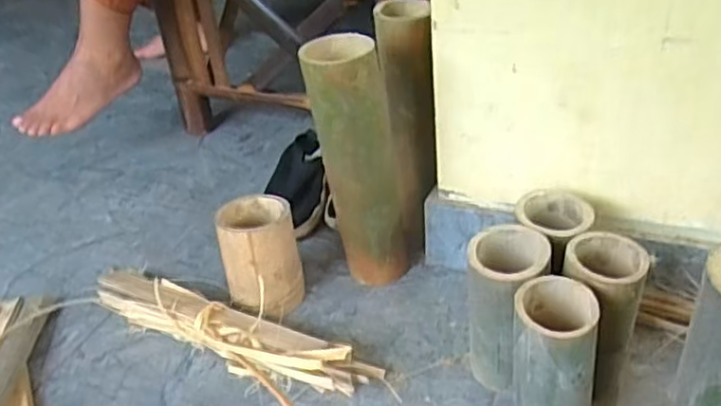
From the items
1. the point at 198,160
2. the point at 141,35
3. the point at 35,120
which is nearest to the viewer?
the point at 35,120

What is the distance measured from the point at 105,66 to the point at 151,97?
1.280 feet

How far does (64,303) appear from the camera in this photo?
0.922 meters

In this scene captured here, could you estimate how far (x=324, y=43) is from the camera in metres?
0.744

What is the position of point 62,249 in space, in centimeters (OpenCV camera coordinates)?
(-46.0, 7.2, 103.8)

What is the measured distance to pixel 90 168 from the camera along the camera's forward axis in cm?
125.8

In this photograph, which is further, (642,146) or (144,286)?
(144,286)

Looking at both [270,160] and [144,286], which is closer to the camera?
[144,286]

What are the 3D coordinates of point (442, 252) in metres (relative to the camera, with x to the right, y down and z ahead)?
(0.111, 0.067, 0.911)

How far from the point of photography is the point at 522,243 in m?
0.698

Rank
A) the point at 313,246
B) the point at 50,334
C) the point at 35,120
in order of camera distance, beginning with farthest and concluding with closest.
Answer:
the point at 35,120
the point at 313,246
the point at 50,334

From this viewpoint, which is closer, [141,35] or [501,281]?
[501,281]

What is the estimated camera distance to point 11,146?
4.511 feet

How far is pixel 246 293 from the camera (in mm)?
831

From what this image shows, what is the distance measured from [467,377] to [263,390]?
0.230 m

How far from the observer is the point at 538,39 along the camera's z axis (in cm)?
71.0

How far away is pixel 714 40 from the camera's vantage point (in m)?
0.642

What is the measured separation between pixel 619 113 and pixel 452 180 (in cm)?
22.1

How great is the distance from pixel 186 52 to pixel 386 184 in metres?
0.589

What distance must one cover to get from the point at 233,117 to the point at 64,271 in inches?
20.24

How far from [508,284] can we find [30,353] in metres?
0.596

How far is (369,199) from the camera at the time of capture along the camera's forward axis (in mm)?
808

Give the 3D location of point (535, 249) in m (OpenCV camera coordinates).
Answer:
(0.179, 0.047, 0.690)
